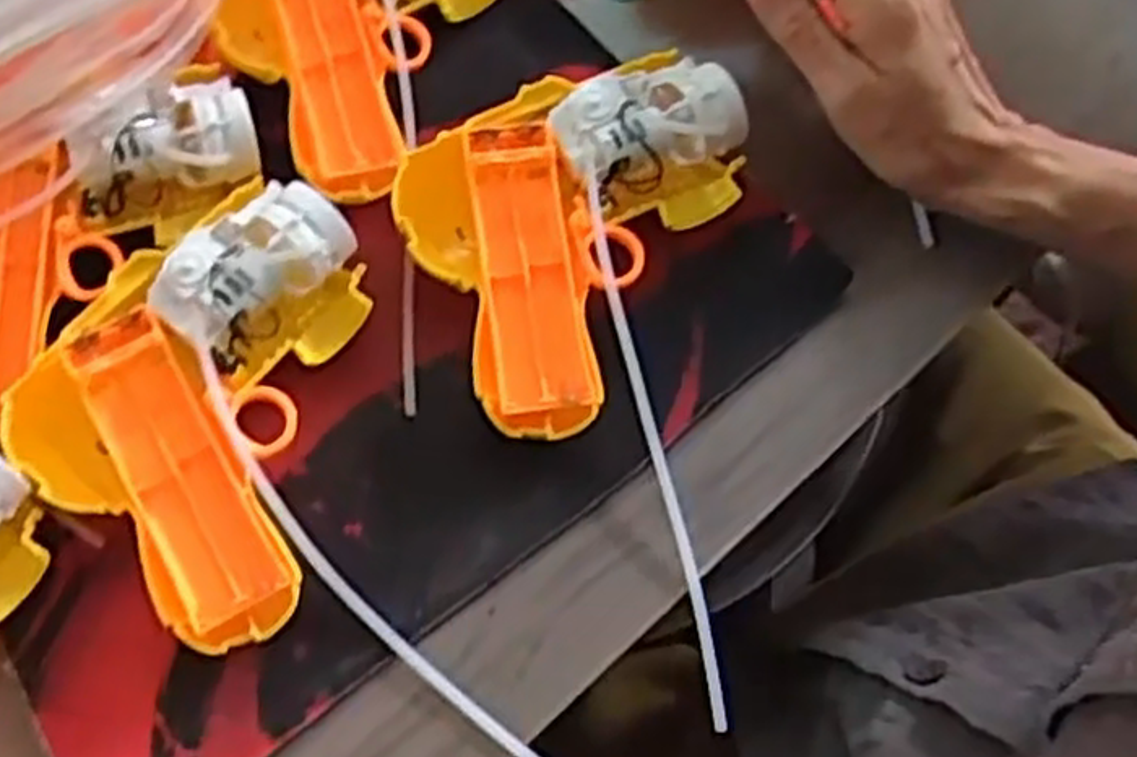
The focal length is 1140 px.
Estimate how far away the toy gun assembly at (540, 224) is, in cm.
43.2
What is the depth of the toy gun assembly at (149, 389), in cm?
40.2
